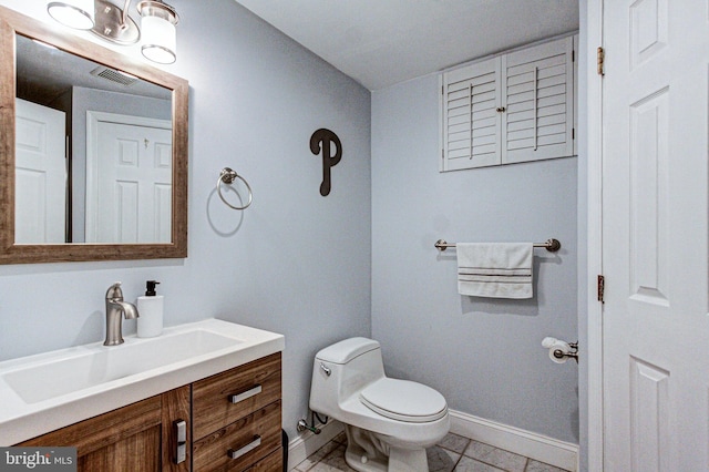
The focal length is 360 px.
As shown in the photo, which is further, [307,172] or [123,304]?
[307,172]

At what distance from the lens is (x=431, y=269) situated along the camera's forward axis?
2344mm

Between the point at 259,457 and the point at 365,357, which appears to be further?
the point at 365,357

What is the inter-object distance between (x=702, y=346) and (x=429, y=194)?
5.29ft

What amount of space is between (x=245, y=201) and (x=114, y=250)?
60 cm

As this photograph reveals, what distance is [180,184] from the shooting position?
4.68 ft

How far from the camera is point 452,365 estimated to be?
2258 mm

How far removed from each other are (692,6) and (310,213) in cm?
168

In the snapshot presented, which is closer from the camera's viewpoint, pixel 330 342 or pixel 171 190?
pixel 171 190

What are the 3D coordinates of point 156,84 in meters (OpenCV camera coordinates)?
(-0.75, -0.57, 1.35)

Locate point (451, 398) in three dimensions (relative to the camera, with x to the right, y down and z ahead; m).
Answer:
(0.62, 1.03, 2.27)

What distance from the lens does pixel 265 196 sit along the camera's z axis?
1.81 meters

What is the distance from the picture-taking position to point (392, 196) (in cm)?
251

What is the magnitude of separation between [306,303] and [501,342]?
45.8 inches

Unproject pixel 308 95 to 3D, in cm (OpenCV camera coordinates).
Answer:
(-27, -82, 208)

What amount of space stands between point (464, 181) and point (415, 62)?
0.79m

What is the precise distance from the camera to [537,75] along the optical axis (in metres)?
1.98

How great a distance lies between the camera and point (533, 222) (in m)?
2.01

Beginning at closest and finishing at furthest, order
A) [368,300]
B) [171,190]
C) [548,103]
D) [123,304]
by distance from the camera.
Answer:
1. [123,304]
2. [171,190]
3. [548,103]
4. [368,300]

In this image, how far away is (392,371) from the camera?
2.49m

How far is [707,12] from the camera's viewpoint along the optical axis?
882 mm

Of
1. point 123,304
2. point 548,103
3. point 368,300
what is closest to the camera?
point 123,304

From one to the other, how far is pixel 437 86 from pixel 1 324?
7.74 ft
